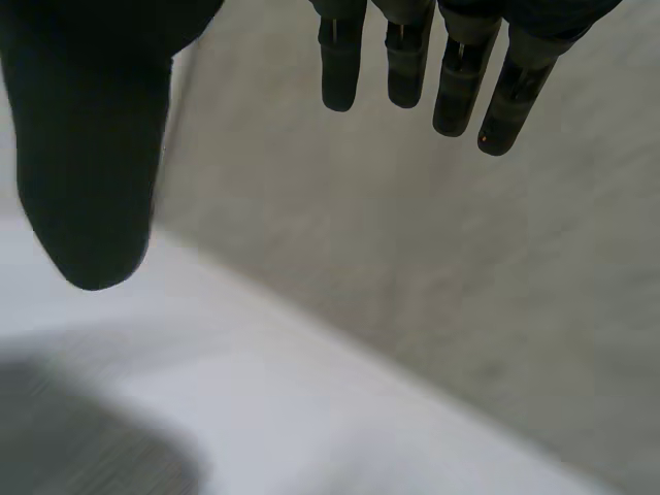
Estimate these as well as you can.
Query: How much larger is the depth of point 297,180 than that of point 396,119 (mm)? Number only.
Result: 98
Query: What's the 3D distance point 533,340 to point 396,119 (mm)? Number only.
Result: 385
Query: What distance is point 530,182 from the camera at (mm)? Number only.
Result: 552
Query: Please tell me the depth of point 531,150 as seen from the camera. Report lengths in mm. Number only.
Result: 551
Query: Tell me the distance from the viewpoint to point 307,103. Report lengths in mm. Number only.
Result: 732
Query: Depth to point 533,340, please. Report lengths in mm. Number only.
Result: 553
Query: What's the depth of point 424,428 in this frame (mm)? Number only.
Result: 484
